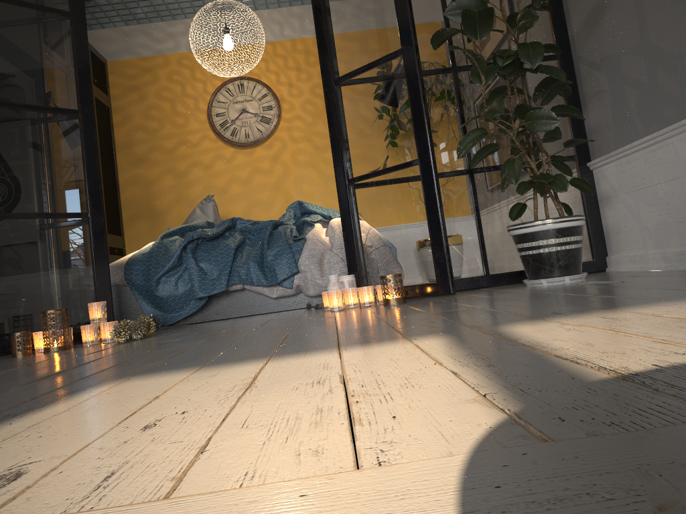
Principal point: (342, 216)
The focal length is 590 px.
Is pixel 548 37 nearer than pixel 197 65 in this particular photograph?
Yes

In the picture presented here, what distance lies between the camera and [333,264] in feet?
11.5

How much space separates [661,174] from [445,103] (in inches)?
45.7

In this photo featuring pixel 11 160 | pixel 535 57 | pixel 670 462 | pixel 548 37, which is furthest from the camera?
pixel 548 37

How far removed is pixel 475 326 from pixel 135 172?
16.7 feet

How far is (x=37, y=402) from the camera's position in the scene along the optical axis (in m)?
1.14

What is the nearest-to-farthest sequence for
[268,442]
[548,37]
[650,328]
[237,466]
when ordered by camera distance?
[237,466] → [268,442] → [650,328] → [548,37]

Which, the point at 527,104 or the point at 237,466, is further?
the point at 527,104

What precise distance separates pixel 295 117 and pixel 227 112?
0.67 meters

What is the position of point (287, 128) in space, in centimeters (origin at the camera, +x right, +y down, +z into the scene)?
(-55, -88, 595)

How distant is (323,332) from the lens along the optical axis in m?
1.81

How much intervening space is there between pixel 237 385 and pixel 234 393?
7 centimetres

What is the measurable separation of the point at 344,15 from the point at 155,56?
3451 millimetres

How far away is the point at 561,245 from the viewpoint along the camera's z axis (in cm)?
266

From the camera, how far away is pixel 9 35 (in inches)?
117

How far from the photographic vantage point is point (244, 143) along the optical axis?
588 cm

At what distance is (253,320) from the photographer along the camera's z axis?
309cm

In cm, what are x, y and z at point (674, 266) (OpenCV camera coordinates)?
(143, 22, 255)

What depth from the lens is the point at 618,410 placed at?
21.8 inches

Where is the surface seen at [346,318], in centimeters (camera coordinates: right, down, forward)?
(1, 39, 230)

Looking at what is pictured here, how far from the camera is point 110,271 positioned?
362cm

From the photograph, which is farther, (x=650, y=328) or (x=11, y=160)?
(x=11, y=160)

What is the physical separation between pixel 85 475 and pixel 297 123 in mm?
5510
